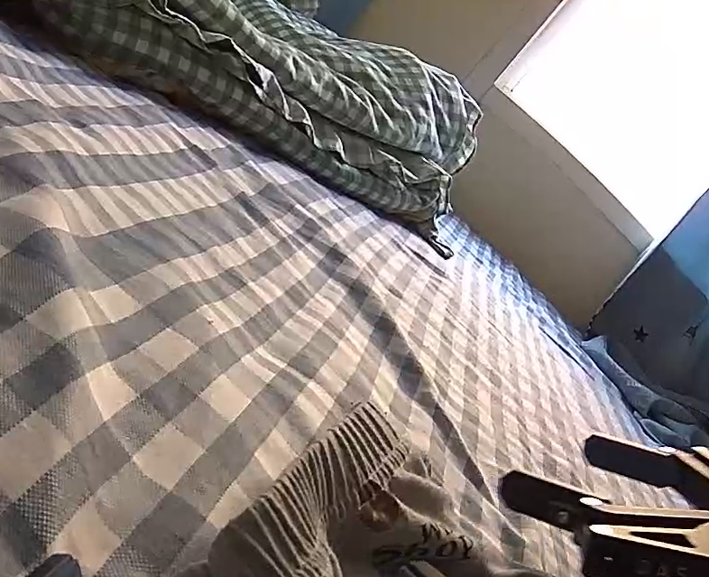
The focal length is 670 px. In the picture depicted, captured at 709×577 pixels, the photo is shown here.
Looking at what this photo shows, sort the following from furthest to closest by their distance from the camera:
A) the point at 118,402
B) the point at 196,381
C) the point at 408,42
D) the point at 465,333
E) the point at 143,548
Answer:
the point at 408,42, the point at 465,333, the point at 196,381, the point at 118,402, the point at 143,548

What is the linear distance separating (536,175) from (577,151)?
12.3 cm

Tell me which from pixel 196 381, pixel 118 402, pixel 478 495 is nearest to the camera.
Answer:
pixel 118 402

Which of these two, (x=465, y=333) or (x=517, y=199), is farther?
(x=517, y=199)

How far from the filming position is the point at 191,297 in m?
0.305

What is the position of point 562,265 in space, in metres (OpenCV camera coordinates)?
(0.454, -0.062, 1.420)

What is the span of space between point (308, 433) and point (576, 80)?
1.327m

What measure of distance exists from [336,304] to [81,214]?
0.634ft

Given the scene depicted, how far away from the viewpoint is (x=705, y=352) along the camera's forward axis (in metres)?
1.397

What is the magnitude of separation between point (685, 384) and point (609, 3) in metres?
0.863

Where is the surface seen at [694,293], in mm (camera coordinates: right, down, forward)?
(773, -19, 1386)

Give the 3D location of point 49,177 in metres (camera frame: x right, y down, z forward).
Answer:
(-0.147, -0.059, 0.304)

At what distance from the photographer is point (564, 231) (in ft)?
4.618

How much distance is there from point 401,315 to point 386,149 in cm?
33.2

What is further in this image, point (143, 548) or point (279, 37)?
point (279, 37)

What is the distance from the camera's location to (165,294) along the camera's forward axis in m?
0.291

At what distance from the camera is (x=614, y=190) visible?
140.5 cm

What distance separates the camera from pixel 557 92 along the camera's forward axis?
139.3cm

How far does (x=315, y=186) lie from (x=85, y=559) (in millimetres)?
595

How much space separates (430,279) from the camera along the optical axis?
0.734 m

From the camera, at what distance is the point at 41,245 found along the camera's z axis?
0.245 m

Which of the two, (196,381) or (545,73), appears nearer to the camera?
(196,381)

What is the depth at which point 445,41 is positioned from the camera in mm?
1372
